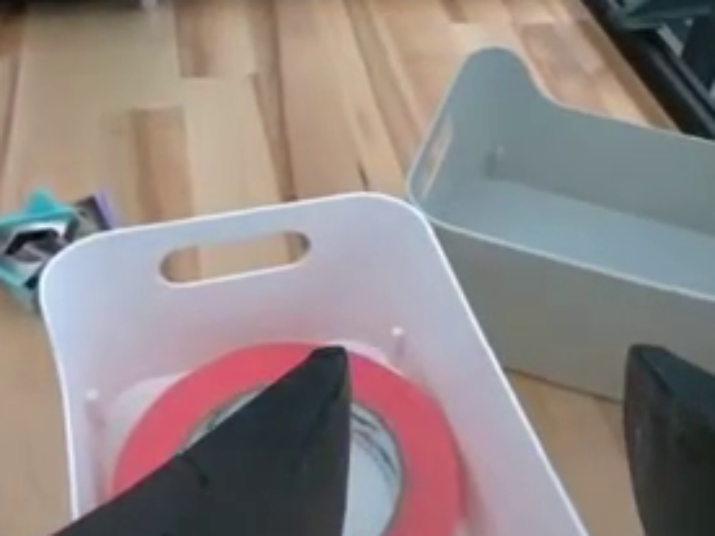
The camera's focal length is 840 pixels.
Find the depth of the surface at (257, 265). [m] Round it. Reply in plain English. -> Somewhere near 0.41 m.
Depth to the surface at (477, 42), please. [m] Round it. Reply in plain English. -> About 0.56 m.
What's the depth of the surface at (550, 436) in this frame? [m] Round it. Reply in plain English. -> It's roughly 0.35 m from the lens.
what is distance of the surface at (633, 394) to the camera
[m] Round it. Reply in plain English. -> I'd say 0.10 m.
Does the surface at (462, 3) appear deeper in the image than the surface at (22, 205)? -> yes
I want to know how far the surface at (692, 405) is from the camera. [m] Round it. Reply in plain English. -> The camera is 0.08 m from the surface at (692, 405).
